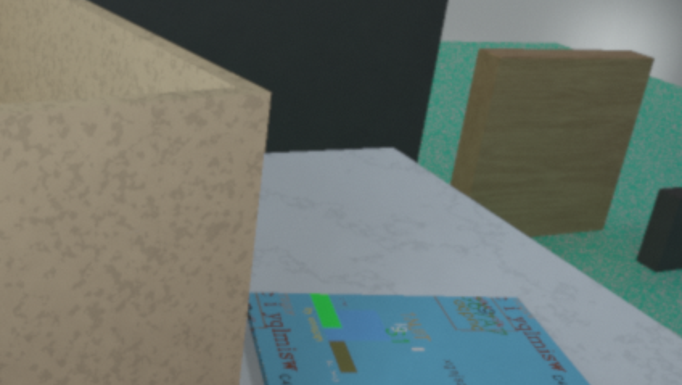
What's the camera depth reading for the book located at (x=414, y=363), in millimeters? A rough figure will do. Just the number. 532
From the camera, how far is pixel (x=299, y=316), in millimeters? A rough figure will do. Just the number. 565
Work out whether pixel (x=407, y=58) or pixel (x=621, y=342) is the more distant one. pixel (x=407, y=58)
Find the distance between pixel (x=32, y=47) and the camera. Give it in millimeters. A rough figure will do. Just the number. 419
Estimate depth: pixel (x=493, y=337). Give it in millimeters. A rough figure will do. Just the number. 577
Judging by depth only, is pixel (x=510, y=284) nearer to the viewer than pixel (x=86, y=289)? no
